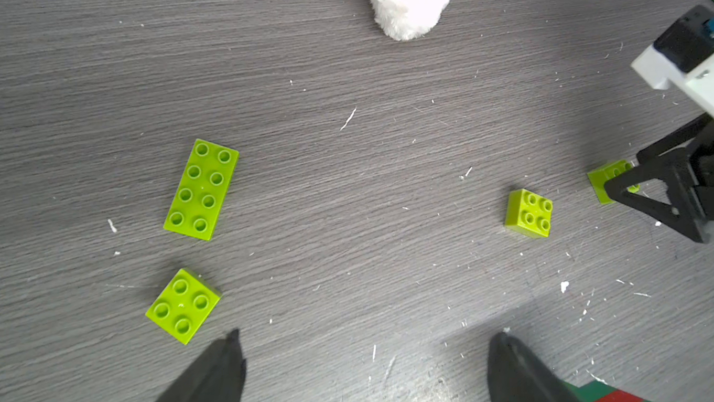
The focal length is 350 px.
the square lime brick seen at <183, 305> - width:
0.03 meters.
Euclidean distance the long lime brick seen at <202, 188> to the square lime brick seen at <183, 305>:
0.07 meters.
